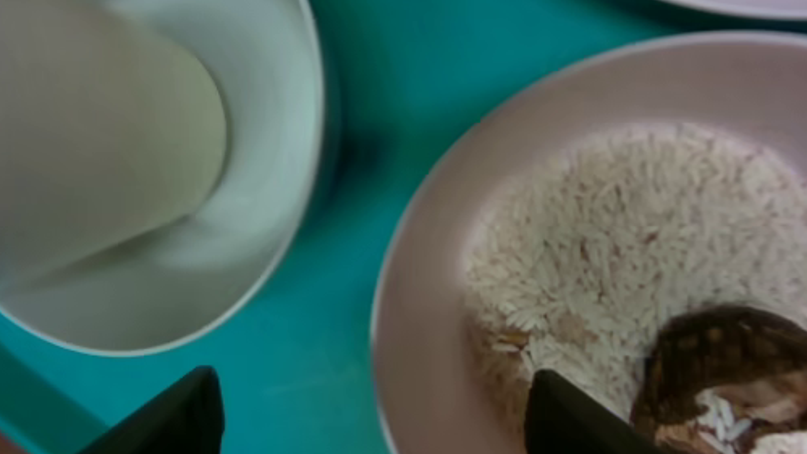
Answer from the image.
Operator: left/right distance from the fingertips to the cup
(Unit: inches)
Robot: left by 2.3
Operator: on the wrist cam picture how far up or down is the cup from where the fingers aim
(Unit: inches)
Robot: up by 1.8
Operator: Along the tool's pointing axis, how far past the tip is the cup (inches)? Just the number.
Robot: 0.7
